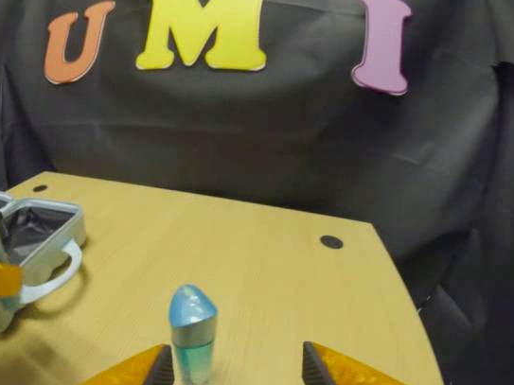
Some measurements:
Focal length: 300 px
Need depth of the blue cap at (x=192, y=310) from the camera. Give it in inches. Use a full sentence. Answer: The blue cap at (x=192, y=310) has a depth from the camera of 8 in.
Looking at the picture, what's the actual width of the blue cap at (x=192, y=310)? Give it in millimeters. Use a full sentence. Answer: The blue cap at (x=192, y=310) is approximately 37 mm in width.
